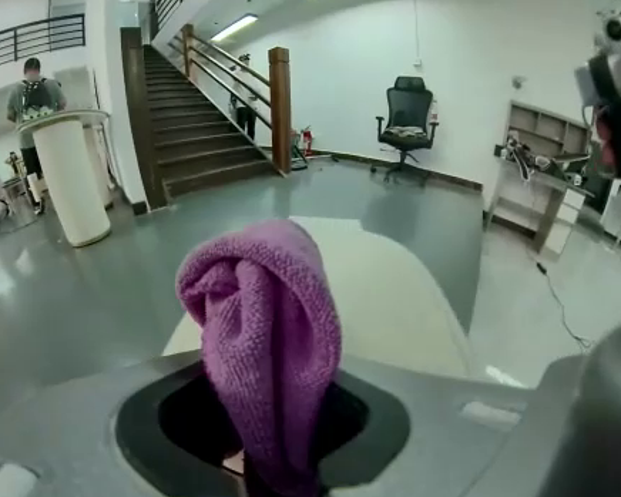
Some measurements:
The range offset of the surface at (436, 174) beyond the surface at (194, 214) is 1.12 m.
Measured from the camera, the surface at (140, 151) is 1.06 m away.
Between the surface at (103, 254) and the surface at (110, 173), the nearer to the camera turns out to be the surface at (103, 254).
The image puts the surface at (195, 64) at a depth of 2.28 m.
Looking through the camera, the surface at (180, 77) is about 2.42 m away.
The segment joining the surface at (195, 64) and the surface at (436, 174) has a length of 3.64 m.
